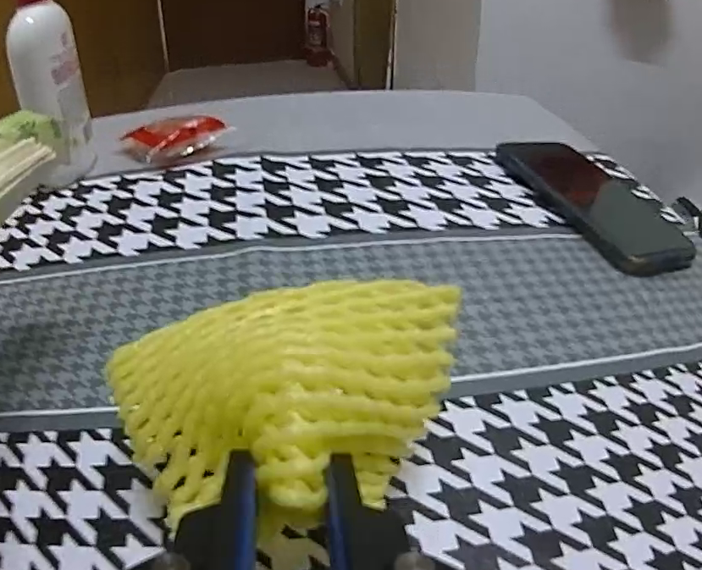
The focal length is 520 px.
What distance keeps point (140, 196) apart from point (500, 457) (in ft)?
0.929

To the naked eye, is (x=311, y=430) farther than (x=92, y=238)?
No

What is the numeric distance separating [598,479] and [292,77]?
3.424 meters

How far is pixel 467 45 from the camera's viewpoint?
128.1cm

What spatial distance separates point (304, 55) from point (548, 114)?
3.402 metres

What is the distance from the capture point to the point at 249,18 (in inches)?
133.74

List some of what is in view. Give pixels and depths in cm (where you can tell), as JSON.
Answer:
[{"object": "yellow foam fruit net", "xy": [298, 368]}, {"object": "dark phone", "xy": [599, 203], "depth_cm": 32.6}, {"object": "houndstooth cloth", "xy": [586, 504], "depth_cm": 16.5}]

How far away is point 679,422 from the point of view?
0.640ft

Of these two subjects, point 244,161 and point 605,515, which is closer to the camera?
point 605,515

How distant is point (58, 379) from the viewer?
20.2 centimetres

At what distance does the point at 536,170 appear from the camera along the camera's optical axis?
1.174ft

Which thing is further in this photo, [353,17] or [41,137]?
[353,17]

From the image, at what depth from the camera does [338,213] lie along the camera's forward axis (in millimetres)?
318

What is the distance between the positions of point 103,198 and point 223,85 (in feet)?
10.180

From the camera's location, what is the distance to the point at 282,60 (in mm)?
3615

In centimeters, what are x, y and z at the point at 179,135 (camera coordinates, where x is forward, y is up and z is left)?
(36.6, 11.5, 12.7)

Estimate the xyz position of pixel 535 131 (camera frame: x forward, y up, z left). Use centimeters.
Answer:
(46.2, 14.8, -17.9)

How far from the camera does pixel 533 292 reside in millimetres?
263
